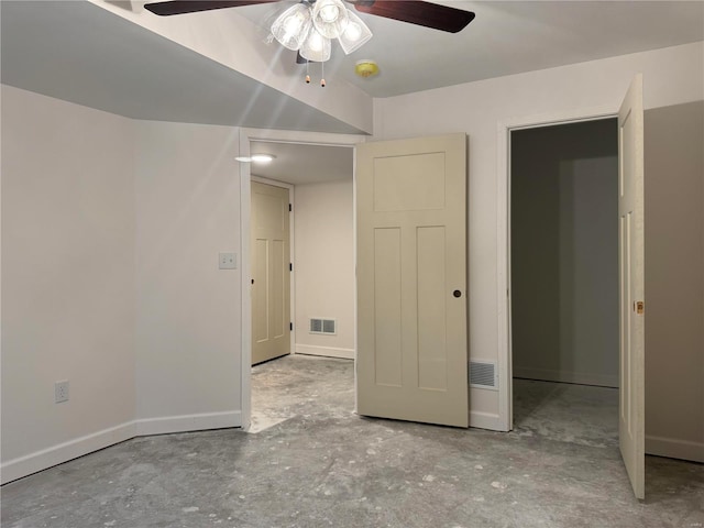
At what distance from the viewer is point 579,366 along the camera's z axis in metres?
4.26

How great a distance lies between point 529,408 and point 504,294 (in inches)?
40.5

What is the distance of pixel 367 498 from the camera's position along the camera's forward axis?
222cm

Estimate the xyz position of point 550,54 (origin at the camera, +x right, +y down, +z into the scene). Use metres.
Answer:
(1.10, -1.16, 2.71)

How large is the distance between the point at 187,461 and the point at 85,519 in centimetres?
62

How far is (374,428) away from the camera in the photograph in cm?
313

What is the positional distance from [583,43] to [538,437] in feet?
7.36

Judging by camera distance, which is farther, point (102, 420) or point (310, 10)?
point (102, 420)

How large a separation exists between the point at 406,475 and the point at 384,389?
2.86 feet

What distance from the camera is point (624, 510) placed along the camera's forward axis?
2105mm

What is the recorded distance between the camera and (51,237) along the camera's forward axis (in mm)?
2625

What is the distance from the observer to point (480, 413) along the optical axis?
10.3ft

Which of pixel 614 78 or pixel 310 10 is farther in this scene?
pixel 614 78

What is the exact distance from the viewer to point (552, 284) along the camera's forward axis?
14.4 feet

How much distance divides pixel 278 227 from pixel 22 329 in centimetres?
309

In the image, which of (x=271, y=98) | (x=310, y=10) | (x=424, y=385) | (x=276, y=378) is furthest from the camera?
(x=276, y=378)

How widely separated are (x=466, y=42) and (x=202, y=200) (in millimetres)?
1824

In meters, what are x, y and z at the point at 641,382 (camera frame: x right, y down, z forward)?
(1.26, 0.51, 2.12)

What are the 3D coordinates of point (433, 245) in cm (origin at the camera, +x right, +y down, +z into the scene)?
(53, -12, 314)

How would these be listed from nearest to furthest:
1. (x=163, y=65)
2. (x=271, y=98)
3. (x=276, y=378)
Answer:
(x=163, y=65) → (x=271, y=98) → (x=276, y=378)

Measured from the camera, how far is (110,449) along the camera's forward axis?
284 cm

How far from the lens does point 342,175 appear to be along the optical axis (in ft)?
16.4

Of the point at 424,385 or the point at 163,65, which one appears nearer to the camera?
the point at 163,65
